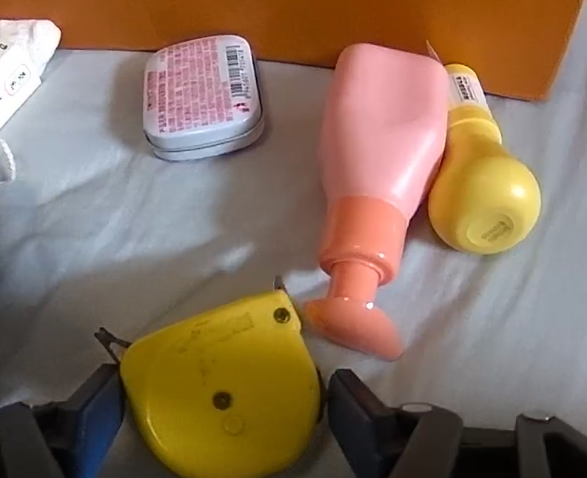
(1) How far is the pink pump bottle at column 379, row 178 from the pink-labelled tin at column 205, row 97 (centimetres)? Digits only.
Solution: 7.9
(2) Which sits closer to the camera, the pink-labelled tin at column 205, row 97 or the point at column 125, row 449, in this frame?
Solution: point at column 125, row 449
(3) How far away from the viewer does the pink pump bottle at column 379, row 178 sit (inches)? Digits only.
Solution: 6.6
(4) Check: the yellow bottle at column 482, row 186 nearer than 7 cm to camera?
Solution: no
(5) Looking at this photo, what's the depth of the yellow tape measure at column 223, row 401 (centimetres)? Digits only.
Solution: 12.9
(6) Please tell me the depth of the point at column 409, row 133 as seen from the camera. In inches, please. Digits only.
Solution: 6.7
